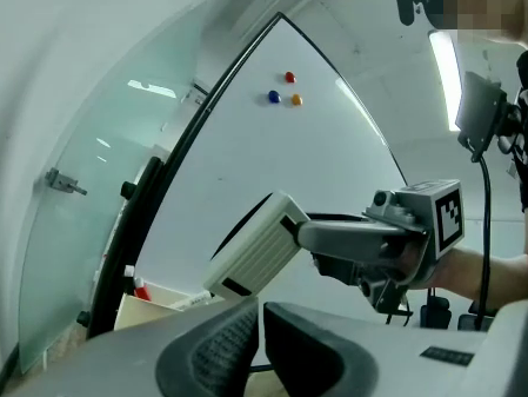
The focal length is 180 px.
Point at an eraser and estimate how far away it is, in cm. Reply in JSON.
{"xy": [258, 243], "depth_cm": 14.9}
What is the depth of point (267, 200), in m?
0.157
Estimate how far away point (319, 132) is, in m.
0.410
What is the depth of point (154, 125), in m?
1.222
